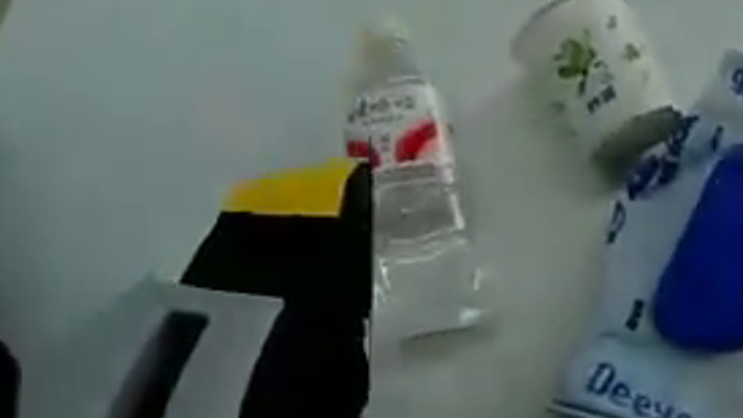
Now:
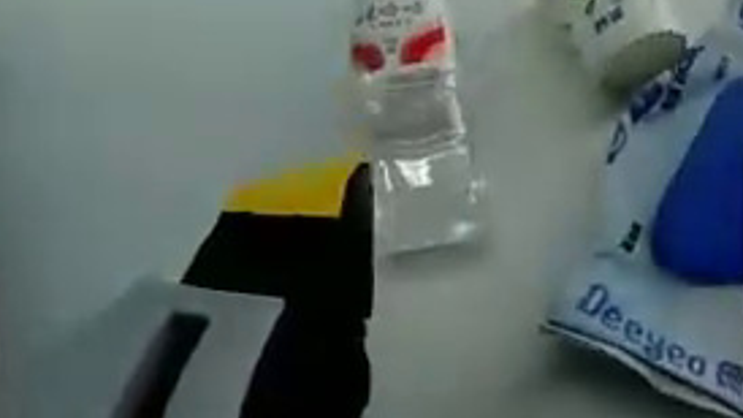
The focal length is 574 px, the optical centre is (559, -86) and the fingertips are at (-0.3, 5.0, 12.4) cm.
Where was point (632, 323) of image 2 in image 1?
[640, 398]
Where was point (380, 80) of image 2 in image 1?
[378, 176]
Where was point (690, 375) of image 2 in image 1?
out of view
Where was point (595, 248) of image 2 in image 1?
[600, 329]
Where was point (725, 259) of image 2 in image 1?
[729, 321]
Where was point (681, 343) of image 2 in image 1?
[689, 411]
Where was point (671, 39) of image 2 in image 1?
[665, 114]
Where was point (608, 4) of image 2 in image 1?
[600, 83]
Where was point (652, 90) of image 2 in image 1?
[648, 164]
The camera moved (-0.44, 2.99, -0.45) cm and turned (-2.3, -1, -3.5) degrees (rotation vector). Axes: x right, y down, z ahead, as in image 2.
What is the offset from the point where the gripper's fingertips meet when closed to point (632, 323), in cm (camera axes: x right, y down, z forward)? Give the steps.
Same point in image 1: (640, 398)
Lens distortion: too large to triangulate
Depth by eye ≈ 17.1 cm
Right of the camera ≈ 2.7 cm
Down from the camera ≈ 15.1 cm
From the fingertips = (right, down, depth) - fingertips = (2.7, 15.1, 17.1) - (-0.3, 5.0, 12.4) = (3.0, 10.1, 4.7) cm
Would the fingertips close on that exact spot? no
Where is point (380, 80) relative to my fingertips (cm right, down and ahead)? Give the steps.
Same point in image 1: (378, 176)
Lens distortion: too large to triangulate
Depth by eye ≈ 23.3 cm
Right of the camera ≈ -7.8 cm
Down from the camera ≈ 7.2 cm
From the fingertips = (right, down, depth) - fingertips = (-7.8, 7.2, 23.3) - (-0.3, 5.0, 12.4) = (-7.5, 2.2, 10.9) cm
Would the fingertips close on that exact spot? no
